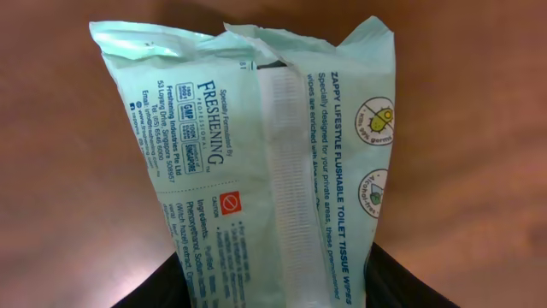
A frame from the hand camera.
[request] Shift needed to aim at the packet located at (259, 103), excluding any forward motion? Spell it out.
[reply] left zero centimetres; up five centimetres
